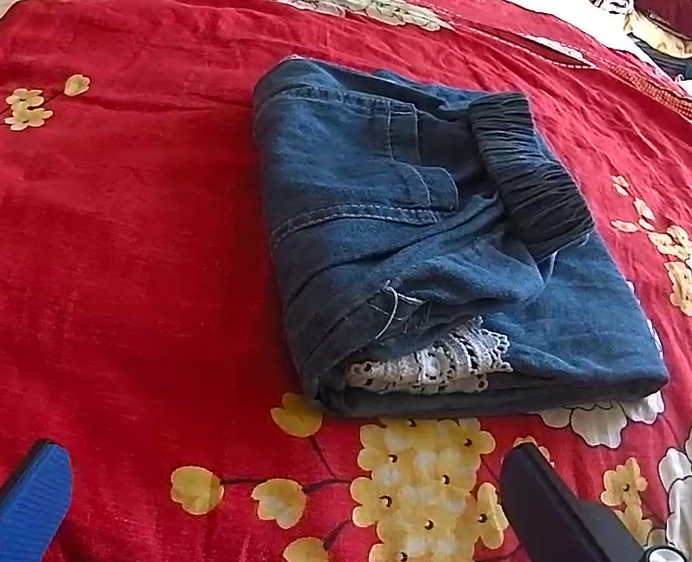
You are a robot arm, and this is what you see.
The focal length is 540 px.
Operator: The red floral blanket at pixel (116, 249) from the surface at (131, 332), distance in cm?
Robot: 4.3 cm
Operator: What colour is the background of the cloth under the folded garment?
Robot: Bright red
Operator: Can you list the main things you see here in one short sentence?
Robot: There is a folded denim garment with lace trim on a floral cloth, with two gripper fingers at the bottom edge.
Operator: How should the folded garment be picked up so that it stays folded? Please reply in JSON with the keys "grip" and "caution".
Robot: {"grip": "Hold all the folded layers together, or support the stack from underneath", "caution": "Avoid pulling on the lace trim or a single layer, as the garment could unfold"}
